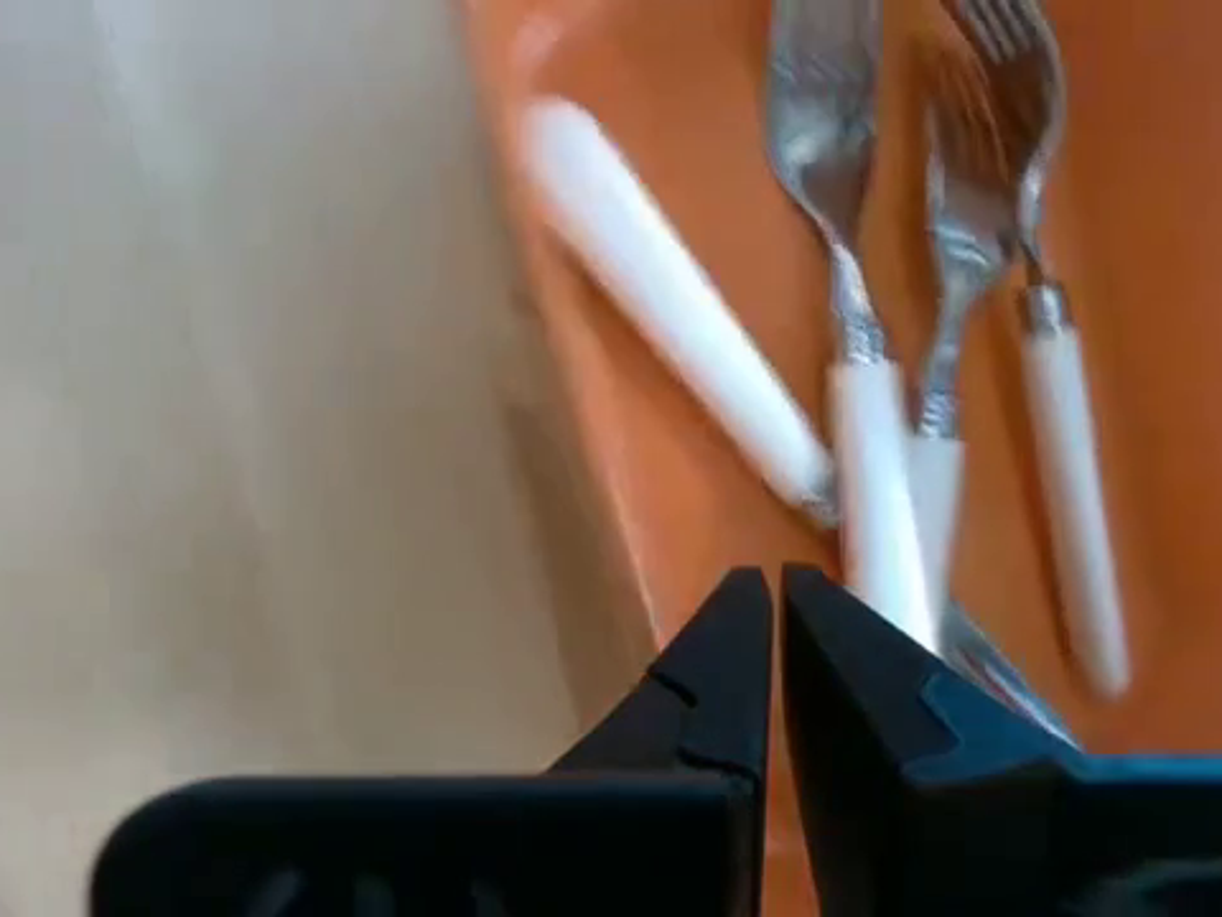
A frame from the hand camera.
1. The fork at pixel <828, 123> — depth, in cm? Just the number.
16.6
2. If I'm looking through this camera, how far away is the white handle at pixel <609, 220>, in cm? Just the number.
14.4
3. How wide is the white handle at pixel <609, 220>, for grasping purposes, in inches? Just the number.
0.6
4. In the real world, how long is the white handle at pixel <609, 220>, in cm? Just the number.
8.9
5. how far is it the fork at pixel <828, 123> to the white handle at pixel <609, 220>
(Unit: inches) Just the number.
2.1
